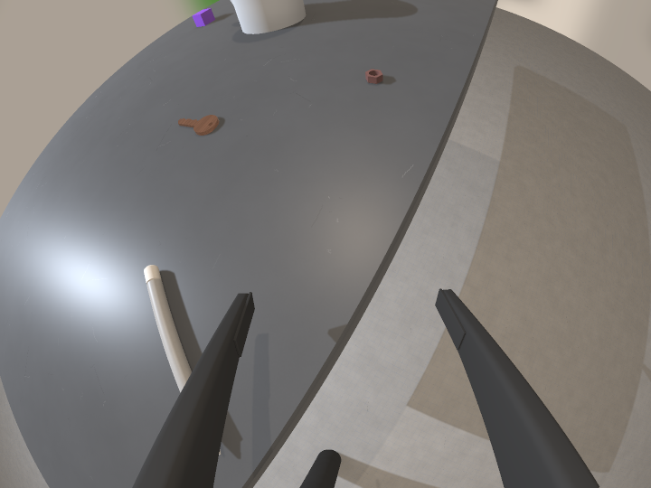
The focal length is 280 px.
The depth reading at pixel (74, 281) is 16.1 cm.
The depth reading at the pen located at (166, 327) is 12.7 cm.
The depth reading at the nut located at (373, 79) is 19.7 cm.
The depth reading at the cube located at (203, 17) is 33.7 cm.
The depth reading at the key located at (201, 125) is 20.2 cm.
